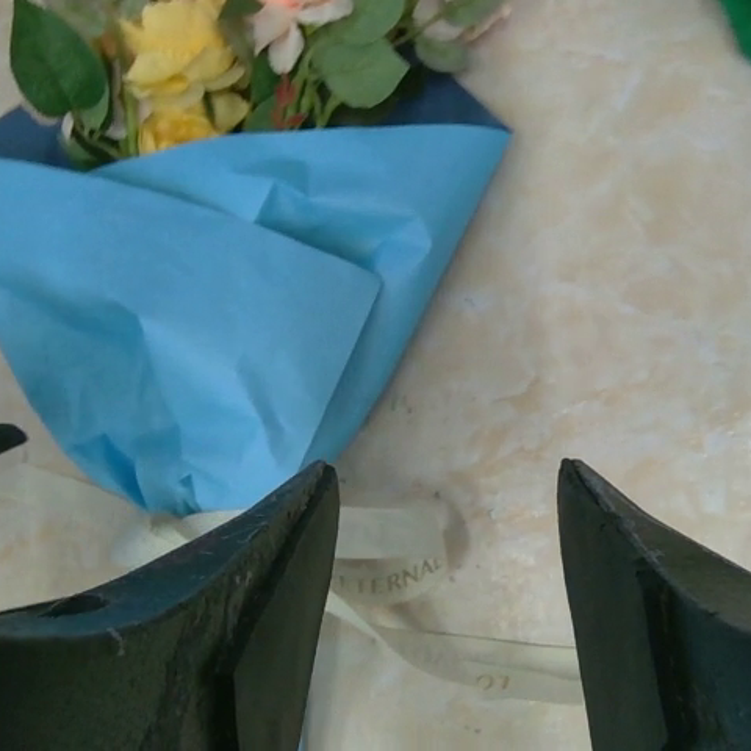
Which border of the frame, right or left, lies nearest the yellow bloom at (185, 66)? Left.
If the camera turned away from the blue paper at (204, 280) by mistake, from which edge of the view would the blue paper at (204, 280) leave, right or left? Left.
Assuming the lens faces north, is the yellow bloom at (185, 66) east or west of the cream ribbon at (388, 571)? West.
Right or left: which direction should I push the blue paper at (204, 280) to close its gap with the photo's centre line? Right.
